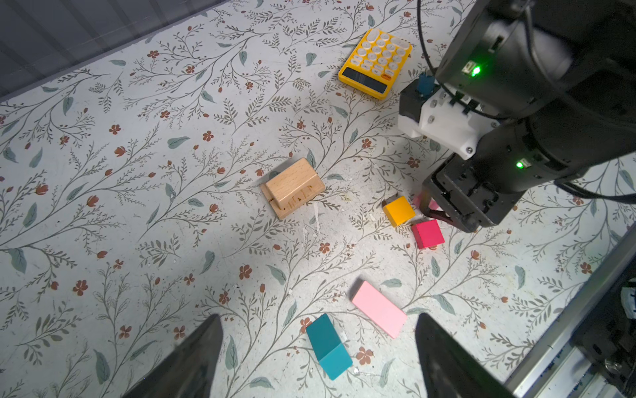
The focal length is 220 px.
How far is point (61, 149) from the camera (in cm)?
32.8
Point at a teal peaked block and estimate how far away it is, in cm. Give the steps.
Location: (332, 355)
Opposite edges: (315, 354), (340, 340)
Apparent size = √((340 − 315)² + (354 − 340)²) = 29 px
Actual size ≈ 3.0 cm
Distance = focal length × actual size ÷ apparent size = 220 × 3.0 ÷ 29 = 22.8 cm
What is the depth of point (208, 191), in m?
0.315
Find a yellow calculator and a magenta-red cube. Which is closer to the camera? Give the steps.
Yellow calculator: pixel (372, 68), depth ≈ 37.4 cm
Magenta-red cube: pixel (427, 232), depth ≈ 29.0 cm
Depths: 29.0 < 37.4
Closer: magenta-red cube
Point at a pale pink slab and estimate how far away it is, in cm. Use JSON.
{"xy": [374, 304], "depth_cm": 26.1}
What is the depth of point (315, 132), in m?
0.350
